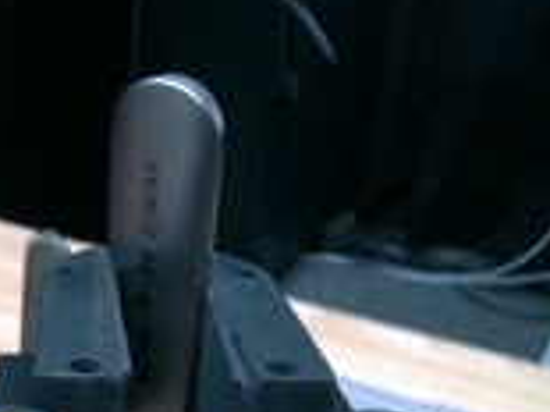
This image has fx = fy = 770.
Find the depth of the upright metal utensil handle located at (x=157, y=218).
approx. 9.4 cm

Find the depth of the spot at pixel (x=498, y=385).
approx. 48.2 cm

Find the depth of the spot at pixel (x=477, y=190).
approx. 208.5 cm

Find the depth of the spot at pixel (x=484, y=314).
approx. 187.9 cm

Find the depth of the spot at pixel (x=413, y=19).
approx. 207.4 cm

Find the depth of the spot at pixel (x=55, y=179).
approx. 155.8 cm

